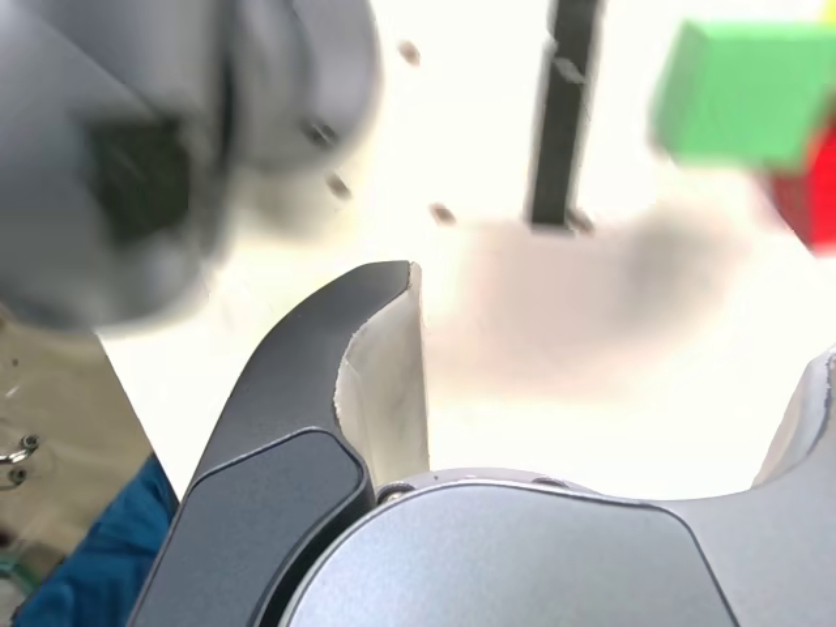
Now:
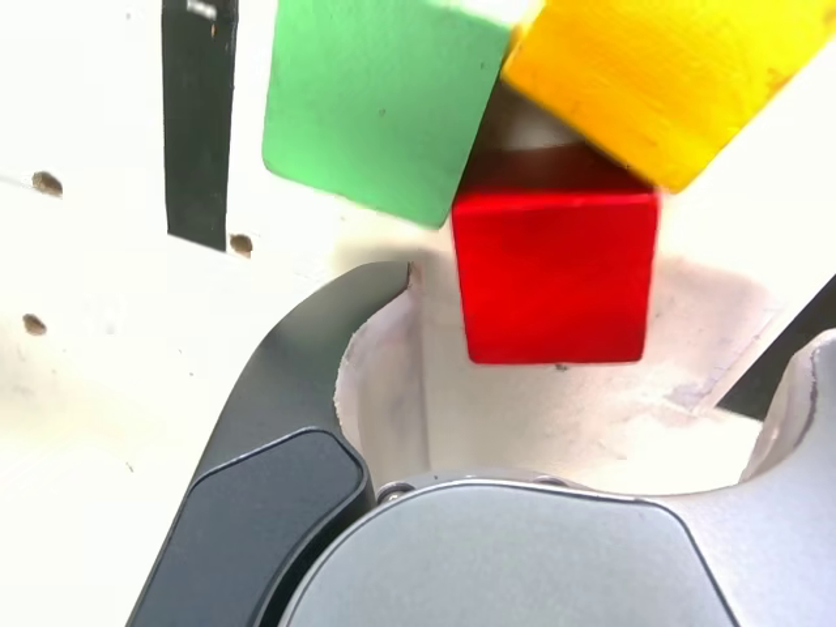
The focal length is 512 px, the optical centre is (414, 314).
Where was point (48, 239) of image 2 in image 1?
[434, 252]
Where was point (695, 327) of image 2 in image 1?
out of view
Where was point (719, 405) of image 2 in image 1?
out of view
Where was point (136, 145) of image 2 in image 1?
[509, 171]
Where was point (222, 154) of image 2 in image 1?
[574, 162]
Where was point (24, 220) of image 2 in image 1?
[418, 242]
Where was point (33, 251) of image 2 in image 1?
[421, 264]
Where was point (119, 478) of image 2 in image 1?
[458, 431]
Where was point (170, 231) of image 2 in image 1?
[527, 226]
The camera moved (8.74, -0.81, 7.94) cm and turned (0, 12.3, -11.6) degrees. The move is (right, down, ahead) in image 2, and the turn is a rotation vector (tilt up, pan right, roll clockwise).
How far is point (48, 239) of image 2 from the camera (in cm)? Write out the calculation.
Match in image 1: (434, 252)
Lens distortion: small
With the camera's turn undone = (434, 252) rotated by (0, -12.3, 11.6) degrees = (336, 245)
Parallax in x = 336 − 48 = 288 px
Pixels from centre = 336 − 414 = -78 px
Depth = (focal length × move right − pixels from centre × move ahead) / parallax = (512 × 8.74 − (-78) × 7.94) / 288 = (4474.88 − (-619.32)) / 288 = 5094.2 / 288 = 17.7 cm
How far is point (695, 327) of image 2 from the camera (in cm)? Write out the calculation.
Match in image 1: out of view, so can't triangulate
Depth ≈ 15.3 cm
